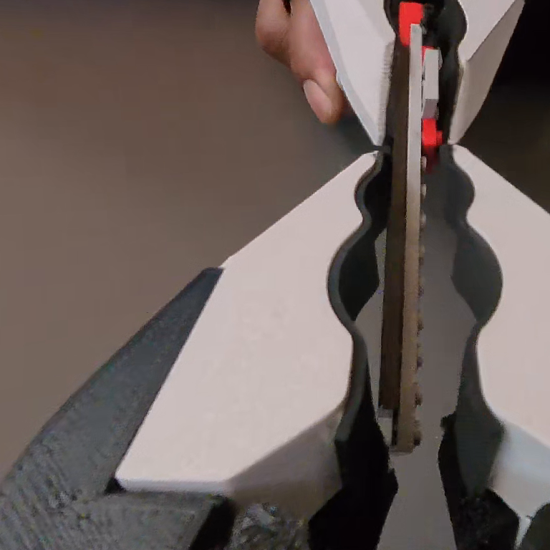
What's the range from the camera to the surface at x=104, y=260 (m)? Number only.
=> 0.21
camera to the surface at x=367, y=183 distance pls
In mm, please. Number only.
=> 115
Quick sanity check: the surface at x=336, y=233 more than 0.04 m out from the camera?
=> Yes.
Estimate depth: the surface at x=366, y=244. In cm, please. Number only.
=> 10
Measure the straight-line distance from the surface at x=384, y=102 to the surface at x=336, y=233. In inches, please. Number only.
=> 2
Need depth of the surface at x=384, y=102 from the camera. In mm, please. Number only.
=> 143
